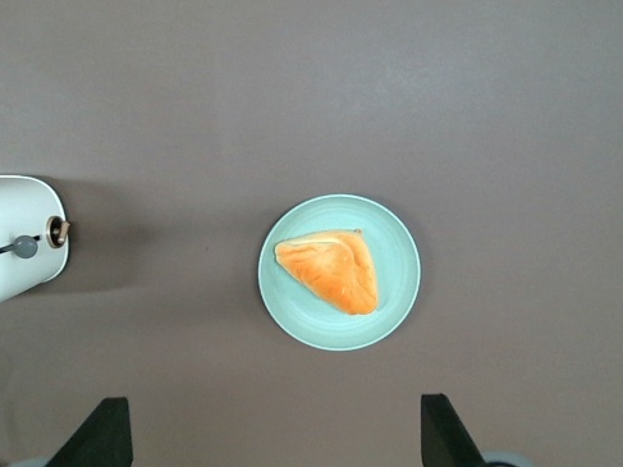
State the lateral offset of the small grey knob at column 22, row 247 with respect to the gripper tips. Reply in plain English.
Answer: The left/right gap between the gripper fingers and the small grey knob at column 22, row 247 measures 287 mm to the left.
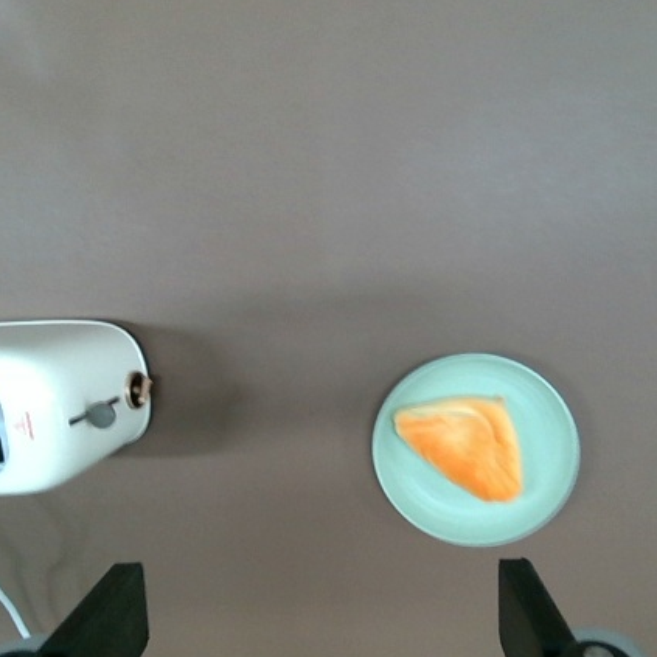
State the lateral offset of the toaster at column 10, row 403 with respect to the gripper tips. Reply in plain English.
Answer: The left/right gap between the gripper fingers and the toaster at column 10, row 403 measures 284 mm to the left.
